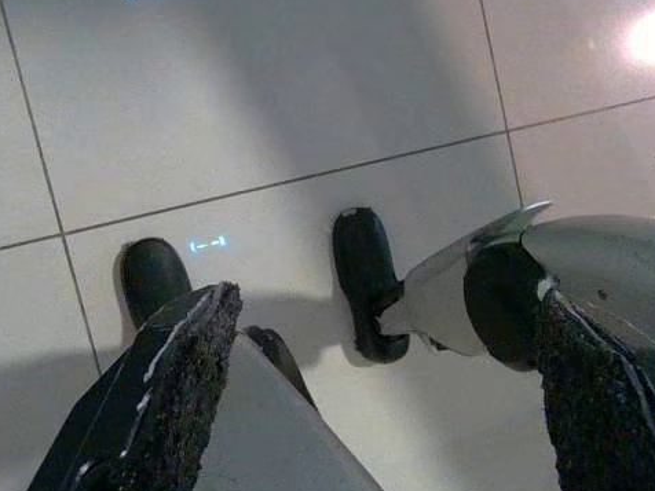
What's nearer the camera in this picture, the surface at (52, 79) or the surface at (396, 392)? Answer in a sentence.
Looking at the surface at (52, 79) and the surface at (396, 392), what sits nearer the lens is the surface at (52, 79).
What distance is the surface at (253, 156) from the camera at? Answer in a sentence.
Looking through the camera, the surface at (253, 156) is about 64.6 cm away.
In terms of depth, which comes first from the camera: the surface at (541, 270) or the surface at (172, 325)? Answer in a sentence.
Of the surface at (172, 325) and the surface at (541, 270), the one nearer the lens is the surface at (172, 325).
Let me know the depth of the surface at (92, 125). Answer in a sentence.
The surface at (92, 125) lies at roughly 58.2 cm from the camera.
